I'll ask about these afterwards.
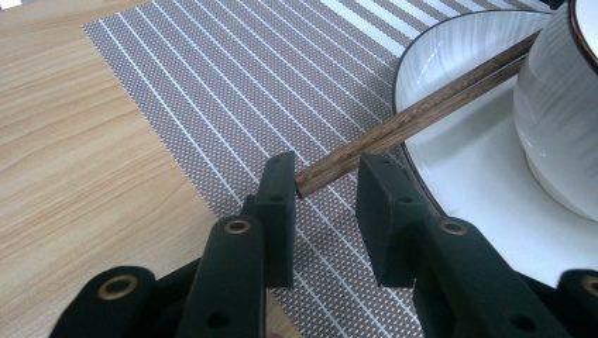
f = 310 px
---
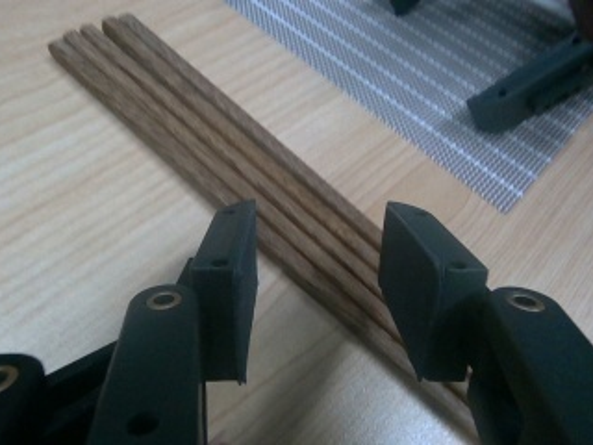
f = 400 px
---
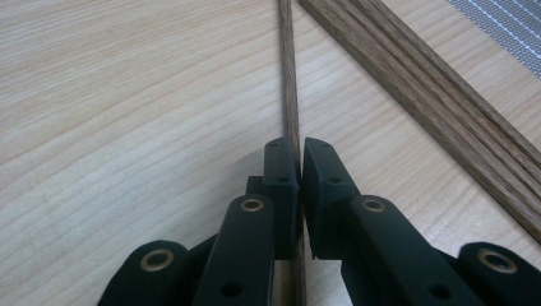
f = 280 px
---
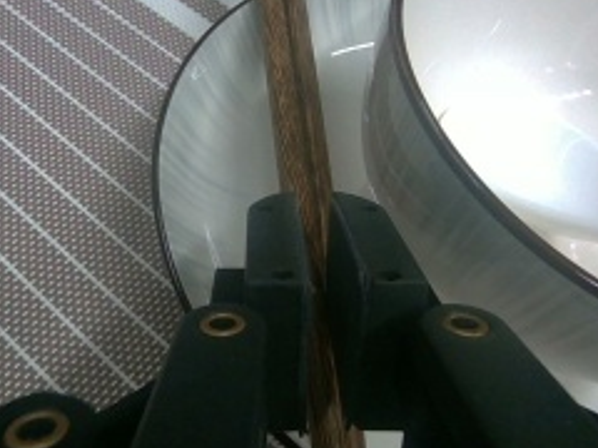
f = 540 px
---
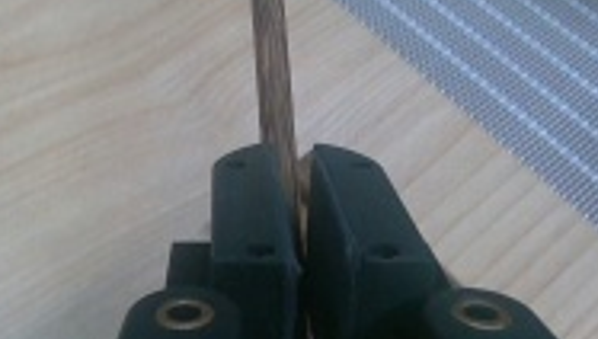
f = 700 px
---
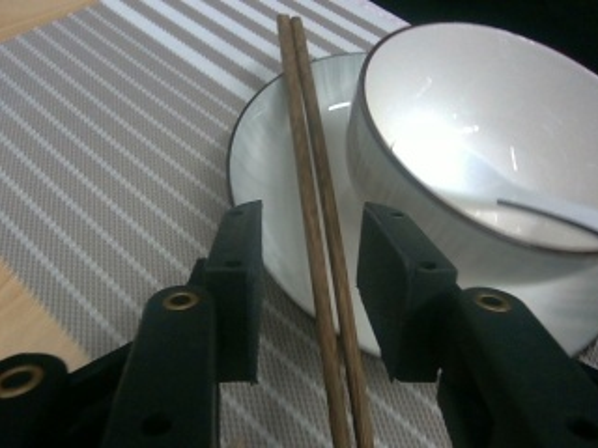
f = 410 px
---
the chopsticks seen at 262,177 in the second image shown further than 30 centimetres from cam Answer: no
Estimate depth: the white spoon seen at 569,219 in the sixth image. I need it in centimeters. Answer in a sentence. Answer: It's 13.1 centimetres away.
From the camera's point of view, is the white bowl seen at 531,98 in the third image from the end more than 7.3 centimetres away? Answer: yes
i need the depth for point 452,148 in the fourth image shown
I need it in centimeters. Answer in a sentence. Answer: That's 8.9 centimetres.
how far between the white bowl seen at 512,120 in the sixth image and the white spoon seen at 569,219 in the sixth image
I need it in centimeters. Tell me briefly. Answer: Around 7.3 centimetres.
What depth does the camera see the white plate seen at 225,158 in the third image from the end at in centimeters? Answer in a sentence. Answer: The depth is 15.5 centimetres.
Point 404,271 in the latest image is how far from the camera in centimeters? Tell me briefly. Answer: Roughly 7.6 centimetres.
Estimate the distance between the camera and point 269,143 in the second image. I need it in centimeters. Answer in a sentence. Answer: The camera is 14.3 centimetres from point 269,143 in the second image.
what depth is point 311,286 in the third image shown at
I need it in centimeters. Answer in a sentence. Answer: It's about 9.1 centimetres away.
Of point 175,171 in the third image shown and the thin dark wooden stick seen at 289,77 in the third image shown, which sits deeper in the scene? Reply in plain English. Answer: The thin dark wooden stick seen at 289,77 in the third image shown, by depth.
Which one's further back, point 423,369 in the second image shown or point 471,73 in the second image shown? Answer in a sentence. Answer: Point 471,73 in the second image shown is the more distant one.
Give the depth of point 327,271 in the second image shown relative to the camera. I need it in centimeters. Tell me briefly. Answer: Maybe 12.1 centimetres.
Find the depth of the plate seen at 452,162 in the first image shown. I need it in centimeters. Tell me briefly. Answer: Roughly 15.0 centimetres.
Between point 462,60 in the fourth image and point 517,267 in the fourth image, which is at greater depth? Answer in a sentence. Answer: The more distant is point 462,60 in the fourth image.
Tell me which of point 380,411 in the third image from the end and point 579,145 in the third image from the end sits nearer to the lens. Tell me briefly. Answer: Closer: point 380,411 in the third image from the end
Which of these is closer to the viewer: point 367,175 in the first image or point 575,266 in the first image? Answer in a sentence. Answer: It's point 367,175 in the first image.
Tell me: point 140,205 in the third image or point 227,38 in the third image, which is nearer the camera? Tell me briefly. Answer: Point 140,205 in the third image, it seems.
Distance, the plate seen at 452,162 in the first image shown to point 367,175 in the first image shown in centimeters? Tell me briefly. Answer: roughly 7.9 centimetres
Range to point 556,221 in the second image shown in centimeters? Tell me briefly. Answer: 15.0 centimetres, roughly.
